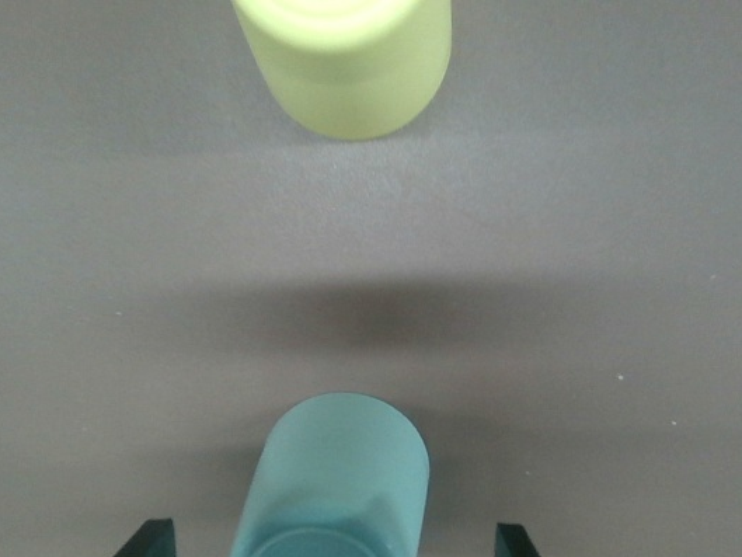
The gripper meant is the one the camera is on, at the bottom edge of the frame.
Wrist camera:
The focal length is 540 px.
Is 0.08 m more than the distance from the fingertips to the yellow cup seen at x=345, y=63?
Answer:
No
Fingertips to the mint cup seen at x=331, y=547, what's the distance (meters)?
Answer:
About 0.005 m
